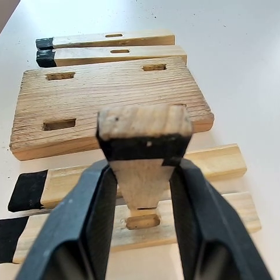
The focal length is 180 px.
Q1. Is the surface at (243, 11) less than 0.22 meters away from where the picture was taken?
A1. no

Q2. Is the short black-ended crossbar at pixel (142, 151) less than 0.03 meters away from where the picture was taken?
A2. no

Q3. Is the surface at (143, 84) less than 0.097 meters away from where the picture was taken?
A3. no

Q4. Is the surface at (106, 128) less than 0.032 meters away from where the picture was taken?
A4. no

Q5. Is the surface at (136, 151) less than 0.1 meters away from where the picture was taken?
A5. yes

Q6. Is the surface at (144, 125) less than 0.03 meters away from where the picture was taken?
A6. no

